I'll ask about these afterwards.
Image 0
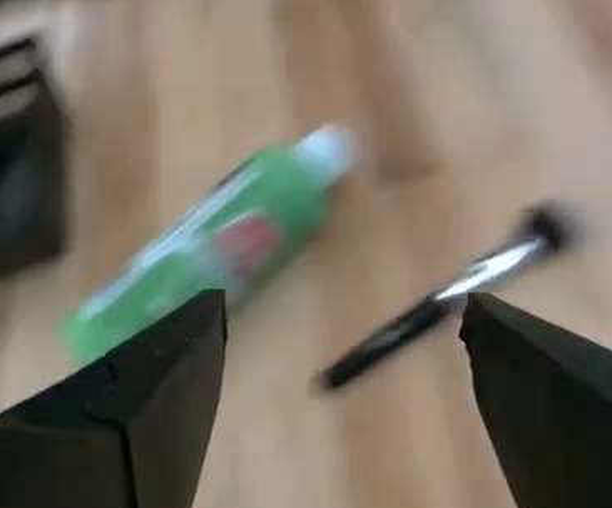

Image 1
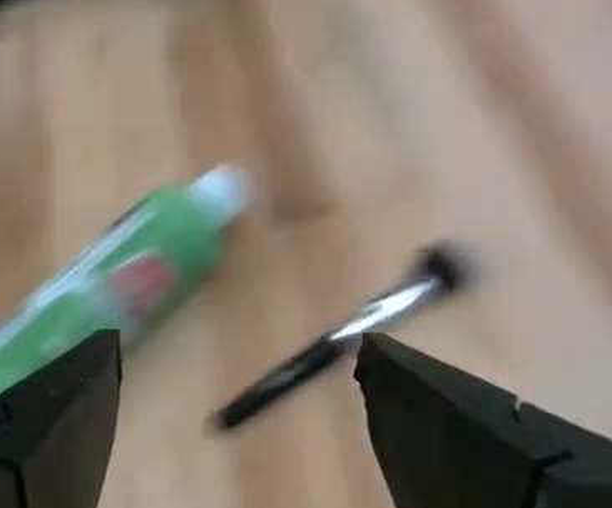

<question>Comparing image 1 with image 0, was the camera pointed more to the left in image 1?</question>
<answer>No</answer>
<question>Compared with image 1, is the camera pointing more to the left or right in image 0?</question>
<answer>Left</answer>
